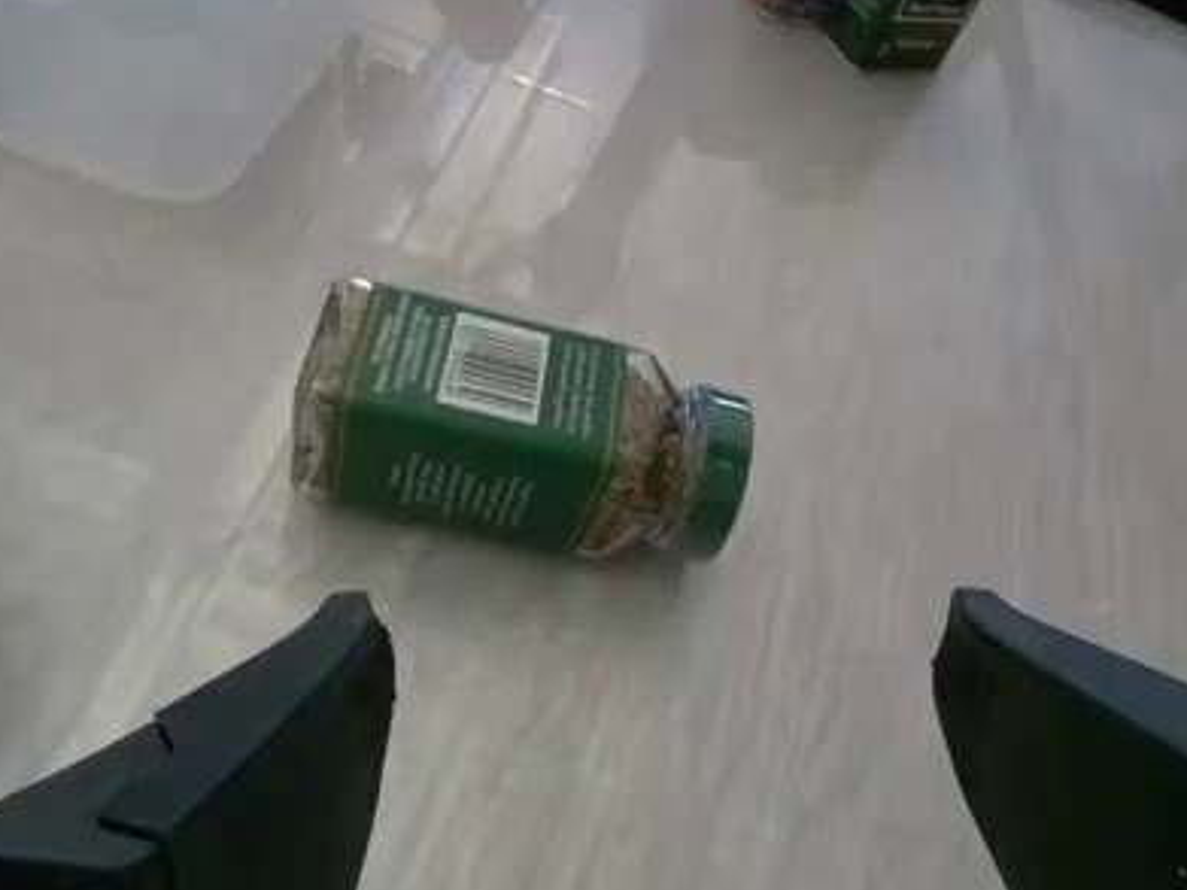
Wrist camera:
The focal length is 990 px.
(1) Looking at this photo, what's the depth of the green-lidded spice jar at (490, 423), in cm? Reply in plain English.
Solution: The distance from the camera to the green-lidded spice jar at (490, 423) is 22 centimetres.
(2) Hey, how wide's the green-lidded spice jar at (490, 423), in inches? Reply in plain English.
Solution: The real width of the green-lidded spice jar at (490, 423) is roughly 2 inches.
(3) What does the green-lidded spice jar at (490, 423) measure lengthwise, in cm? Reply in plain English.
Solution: Tip to tip, the green-lidded spice jar at (490, 423) measures about 11 centimetres.
